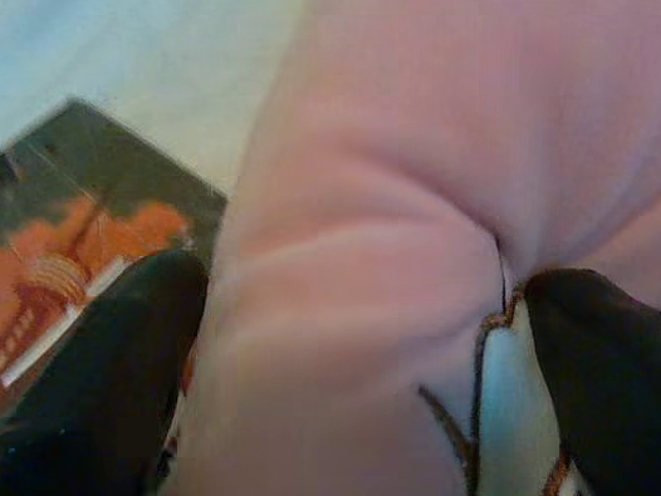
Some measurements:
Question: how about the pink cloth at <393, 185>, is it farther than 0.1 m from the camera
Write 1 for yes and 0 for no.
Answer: 0

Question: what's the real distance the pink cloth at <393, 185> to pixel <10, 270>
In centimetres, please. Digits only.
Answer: 10.8

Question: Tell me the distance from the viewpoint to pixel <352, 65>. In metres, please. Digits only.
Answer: 0.089

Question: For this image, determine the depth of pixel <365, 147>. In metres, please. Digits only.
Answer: 0.084

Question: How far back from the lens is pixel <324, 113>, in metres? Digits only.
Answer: 0.088

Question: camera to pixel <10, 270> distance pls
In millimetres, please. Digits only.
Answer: 133

